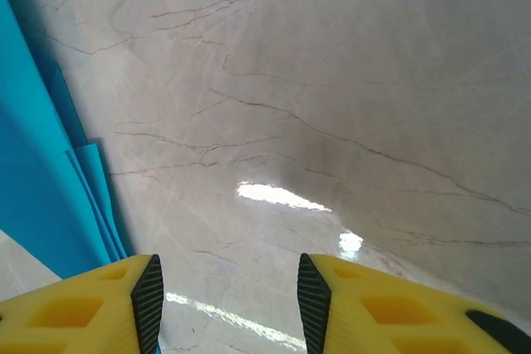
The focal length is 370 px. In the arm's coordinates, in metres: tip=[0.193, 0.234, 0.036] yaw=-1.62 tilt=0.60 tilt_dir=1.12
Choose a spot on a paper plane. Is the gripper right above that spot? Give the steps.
Paper plane: pixel (2, 142)
Spot straight below the gripper: (277, 226)
Gap right in the picture ≈ -0.126 m
Gap up in the picture ≈ 0.015 m
Picture right, in the arm's axes = (cos(yaw), sin(yaw)) = (cos(-1.62), sin(-1.62)) = (-0.049, -0.999)
Picture up, in the arm's axes = (-sin(yaw), cos(yaw)) = (0.999, -0.049)
Move = gap right × picture right + gap up × picture up = -0.126 × (-0.049, -0.999) + 0.015 × (0.999, -0.049) = (0.021, 0.125) m
Goal = tip + move = (0.193, 0.234) + (0.021, 0.125) = (0.214, 0.359) m
Distance to move = √(0.021² + 0.125²) = 0.127 m
Lined up (within 0.02 m)? 0.127 ≥ 0.02, so no
